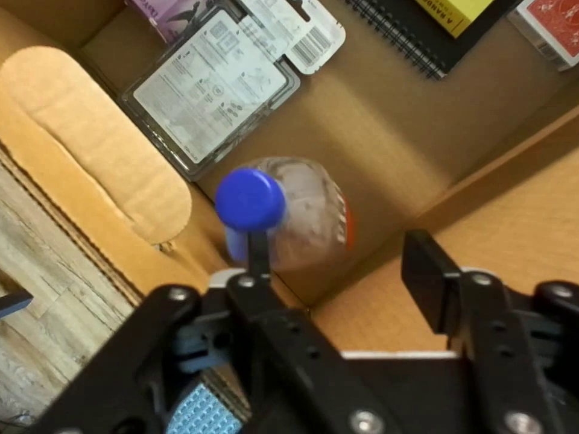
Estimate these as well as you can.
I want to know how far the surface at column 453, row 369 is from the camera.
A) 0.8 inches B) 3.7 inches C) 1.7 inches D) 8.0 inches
B) 3.7 inches
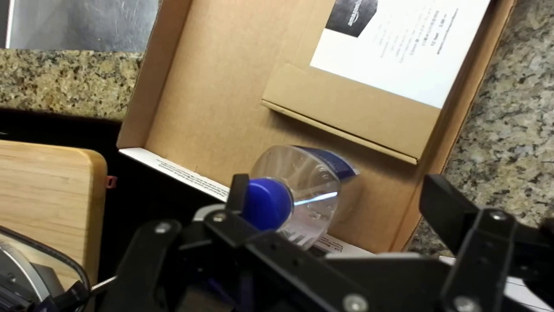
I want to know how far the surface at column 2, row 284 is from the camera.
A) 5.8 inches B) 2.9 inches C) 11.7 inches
C) 11.7 inches
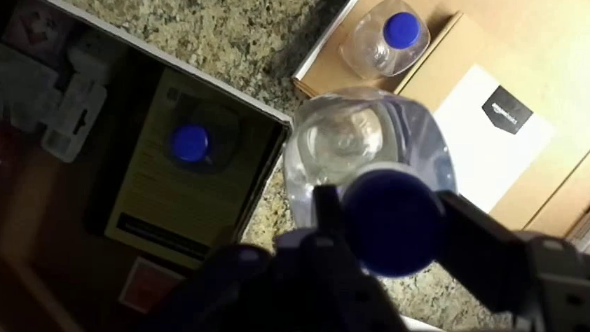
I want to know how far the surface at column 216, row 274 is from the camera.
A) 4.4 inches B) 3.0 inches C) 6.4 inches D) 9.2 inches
A) 4.4 inches
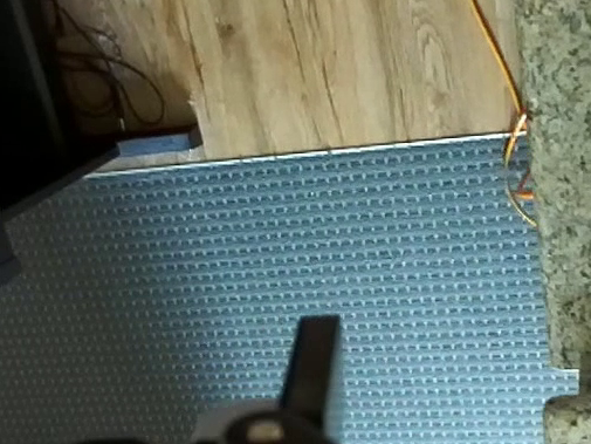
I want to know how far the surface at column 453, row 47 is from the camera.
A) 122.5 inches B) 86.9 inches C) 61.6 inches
C) 61.6 inches
